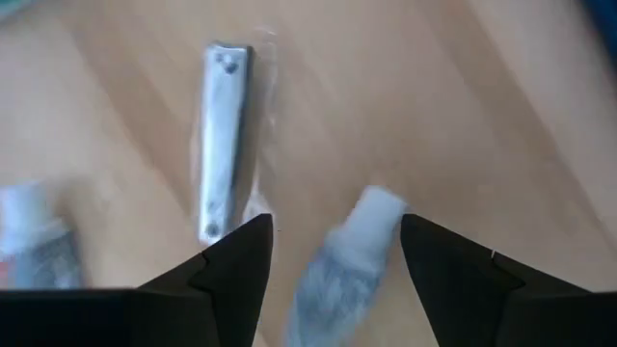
Q: Suppose the wrapped nail clipper was accidentally set down in the white-capped small tube's spot. To return it, should it go left or right in this view?
A: left
Q: From the camera's spot, on which side of the white-capped small tube should I tell someone to look for the wrapped nail clipper, left or right?
A: left
